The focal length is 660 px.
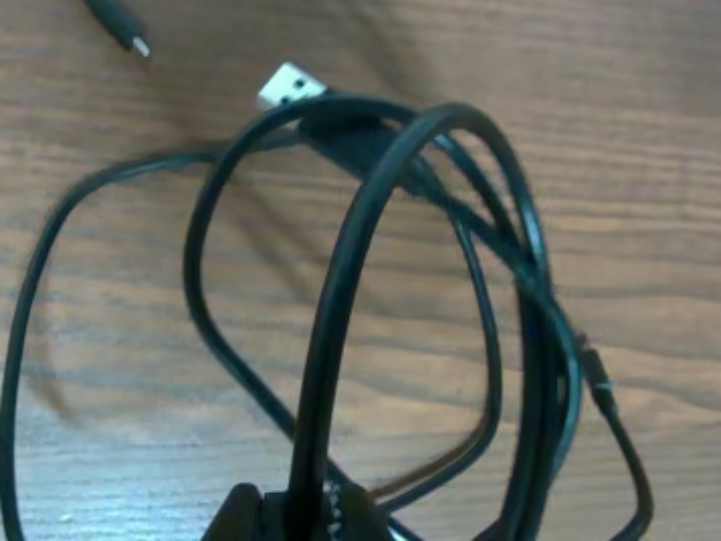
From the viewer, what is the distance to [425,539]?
0.802 ft

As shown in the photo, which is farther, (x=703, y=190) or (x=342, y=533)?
(x=703, y=190)

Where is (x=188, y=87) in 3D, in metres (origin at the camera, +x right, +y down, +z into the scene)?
(-0.060, -0.063, 0.225)

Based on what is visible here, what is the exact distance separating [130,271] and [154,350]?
2.8 cm

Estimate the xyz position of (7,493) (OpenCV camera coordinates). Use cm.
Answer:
(-11.5, 7.3, 20.1)

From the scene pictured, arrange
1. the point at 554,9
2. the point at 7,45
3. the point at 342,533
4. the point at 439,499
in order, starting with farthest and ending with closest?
the point at 554,9 → the point at 439,499 → the point at 7,45 → the point at 342,533

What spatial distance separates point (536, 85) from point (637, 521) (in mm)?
180

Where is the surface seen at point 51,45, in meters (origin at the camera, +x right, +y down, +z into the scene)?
(-0.103, -0.075, 0.211)

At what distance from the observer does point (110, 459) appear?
0.211 metres

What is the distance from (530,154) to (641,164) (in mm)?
51

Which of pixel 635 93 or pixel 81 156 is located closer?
pixel 81 156

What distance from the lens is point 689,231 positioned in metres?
0.287

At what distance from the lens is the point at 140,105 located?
219 mm

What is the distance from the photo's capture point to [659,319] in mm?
280

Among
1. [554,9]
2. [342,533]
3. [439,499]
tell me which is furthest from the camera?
[554,9]

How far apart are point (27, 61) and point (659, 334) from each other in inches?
10.26

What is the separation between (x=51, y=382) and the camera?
0.206 metres

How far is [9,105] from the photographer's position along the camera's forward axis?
20.6cm

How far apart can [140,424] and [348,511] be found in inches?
6.03

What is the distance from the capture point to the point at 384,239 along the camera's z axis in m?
0.244

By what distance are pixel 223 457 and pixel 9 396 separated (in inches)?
2.90

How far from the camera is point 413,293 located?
9.73 inches

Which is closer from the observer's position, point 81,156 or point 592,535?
point 81,156
